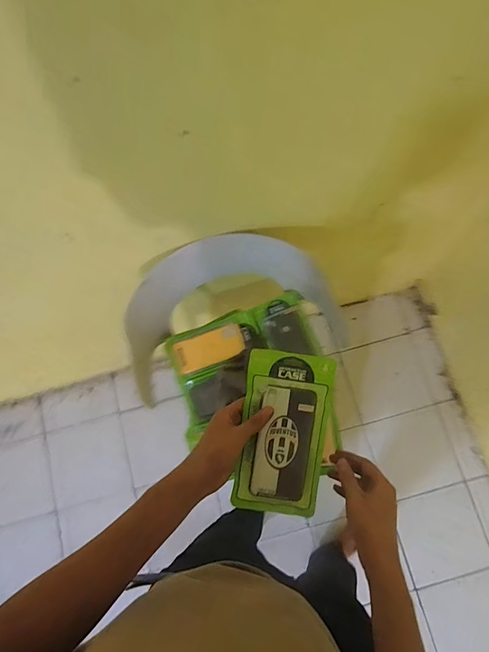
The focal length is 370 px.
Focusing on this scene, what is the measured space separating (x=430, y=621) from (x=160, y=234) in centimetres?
146.5

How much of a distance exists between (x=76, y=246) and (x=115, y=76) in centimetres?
83.2

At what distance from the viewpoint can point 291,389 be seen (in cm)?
46.7

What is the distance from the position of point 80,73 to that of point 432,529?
4.975 feet

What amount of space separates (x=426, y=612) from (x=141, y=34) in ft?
5.391

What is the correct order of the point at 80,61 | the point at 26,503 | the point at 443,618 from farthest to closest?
1. the point at 26,503
2. the point at 443,618
3. the point at 80,61

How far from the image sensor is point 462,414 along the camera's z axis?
128.1 cm

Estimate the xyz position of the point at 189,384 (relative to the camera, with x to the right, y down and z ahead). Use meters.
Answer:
(-0.123, 0.142, 0.847)

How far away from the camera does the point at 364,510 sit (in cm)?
40.4

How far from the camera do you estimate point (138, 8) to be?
475mm

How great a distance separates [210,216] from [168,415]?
0.936 meters

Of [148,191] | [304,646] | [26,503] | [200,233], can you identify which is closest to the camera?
[304,646]

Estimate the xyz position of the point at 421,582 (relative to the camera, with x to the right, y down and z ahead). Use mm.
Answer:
(617, 898, 1150)

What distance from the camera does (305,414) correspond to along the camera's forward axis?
1.518 feet

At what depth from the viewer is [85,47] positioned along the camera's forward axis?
1.522ft

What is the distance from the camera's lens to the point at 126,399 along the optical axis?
4.766 ft

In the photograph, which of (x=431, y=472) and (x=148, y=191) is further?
(x=431, y=472)

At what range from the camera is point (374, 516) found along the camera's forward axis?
39.8cm

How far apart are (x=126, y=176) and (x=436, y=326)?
1.160m

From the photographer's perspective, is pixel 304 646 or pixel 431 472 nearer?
pixel 304 646

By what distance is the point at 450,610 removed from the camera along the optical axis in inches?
43.93

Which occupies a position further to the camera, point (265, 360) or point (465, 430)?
point (465, 430)

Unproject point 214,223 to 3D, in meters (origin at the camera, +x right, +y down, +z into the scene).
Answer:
(-0.057, -0.201, 0.801)
